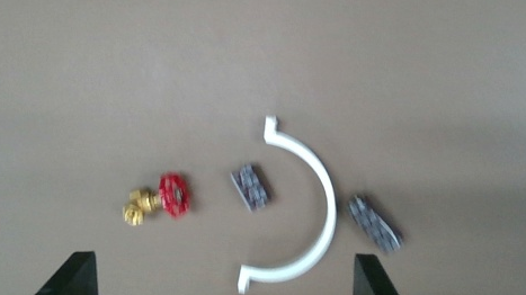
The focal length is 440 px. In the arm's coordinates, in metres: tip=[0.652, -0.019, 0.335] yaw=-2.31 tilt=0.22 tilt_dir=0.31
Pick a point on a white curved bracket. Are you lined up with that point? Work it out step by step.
White curved bracket: pixel (287, 271)
Going straight down, the gripper lands at: (302, 173)
Gap right in the image ~ -0.016 m
Gap up in the image ~ -0.106 m
Image right, in the arm's axes = (cos(yaw), sin(yaw)) = (cos(-2.31), sin(-2.31)) = (-0.674, -0.739)
Image up, in the arm's axes = (-sin(yaw), cos(yaw)) = (0.739, -0.674)
Move = gap right * image right + gap up * image up = -0.016 * (-0.674, -0.739) + (-0.106) * (0.739, -0.674) = (-0.068, 0.083) m
Goal = tip + move = (0.652, -0.019) + (-0.068, 0.083) = (0.584, 0.064) m
Length of the move = sqrt((-0.068)**2 + 0.083**2) = 0.107 m
Lined up (within 0.02 m)? 0.107 >= 0.02, so no
